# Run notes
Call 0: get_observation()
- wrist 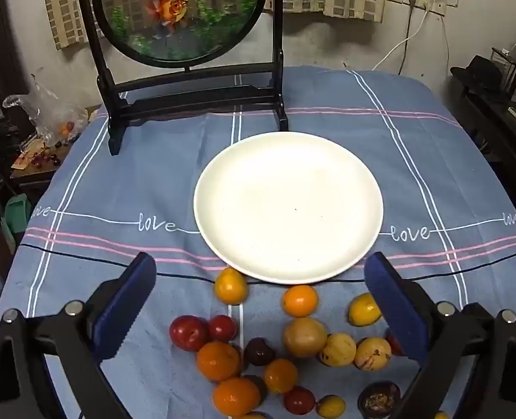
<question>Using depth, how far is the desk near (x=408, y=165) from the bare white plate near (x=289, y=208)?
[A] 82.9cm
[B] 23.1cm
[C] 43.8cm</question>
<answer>B</answer>
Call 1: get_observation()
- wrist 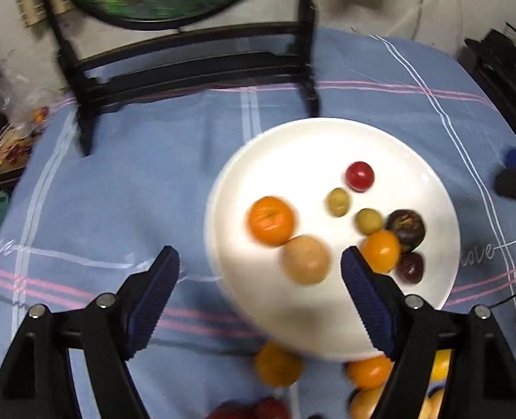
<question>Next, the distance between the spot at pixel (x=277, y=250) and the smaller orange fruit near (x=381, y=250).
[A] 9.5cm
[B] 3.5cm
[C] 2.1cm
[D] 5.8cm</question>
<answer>A</answer>
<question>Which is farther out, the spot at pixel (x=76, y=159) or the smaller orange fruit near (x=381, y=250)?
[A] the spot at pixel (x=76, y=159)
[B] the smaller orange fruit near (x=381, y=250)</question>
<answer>A</answer>
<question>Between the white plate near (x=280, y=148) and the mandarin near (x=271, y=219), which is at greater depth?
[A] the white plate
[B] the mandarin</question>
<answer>A</answer>
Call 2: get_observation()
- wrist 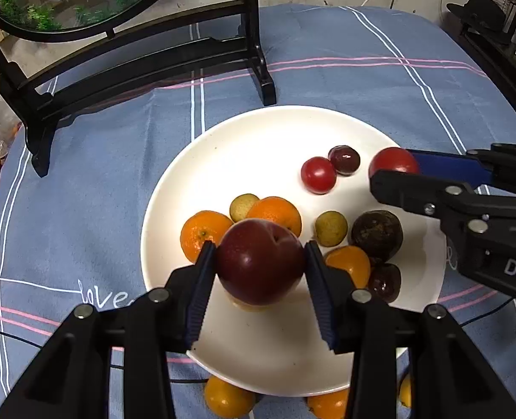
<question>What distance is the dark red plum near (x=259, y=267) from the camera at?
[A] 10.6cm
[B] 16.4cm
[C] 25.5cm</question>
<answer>A</answer>
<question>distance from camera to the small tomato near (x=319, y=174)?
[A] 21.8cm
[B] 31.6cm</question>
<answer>A</answer>
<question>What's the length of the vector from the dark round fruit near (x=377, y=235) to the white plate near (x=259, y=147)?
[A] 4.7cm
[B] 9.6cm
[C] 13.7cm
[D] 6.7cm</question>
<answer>C</answer>
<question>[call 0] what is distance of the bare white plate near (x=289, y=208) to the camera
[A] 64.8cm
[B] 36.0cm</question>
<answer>B</answer>
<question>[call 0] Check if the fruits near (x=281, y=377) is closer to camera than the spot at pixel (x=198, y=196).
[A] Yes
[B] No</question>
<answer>A</answer>
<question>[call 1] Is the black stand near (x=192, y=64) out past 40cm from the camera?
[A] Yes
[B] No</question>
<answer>B</answer>
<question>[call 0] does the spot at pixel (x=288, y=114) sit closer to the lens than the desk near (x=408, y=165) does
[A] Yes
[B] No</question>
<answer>B</answer>
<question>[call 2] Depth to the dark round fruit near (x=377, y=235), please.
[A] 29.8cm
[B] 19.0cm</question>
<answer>B</answer>
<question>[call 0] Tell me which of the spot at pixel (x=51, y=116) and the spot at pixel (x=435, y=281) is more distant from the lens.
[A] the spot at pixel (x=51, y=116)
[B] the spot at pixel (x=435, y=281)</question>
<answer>A</answer>
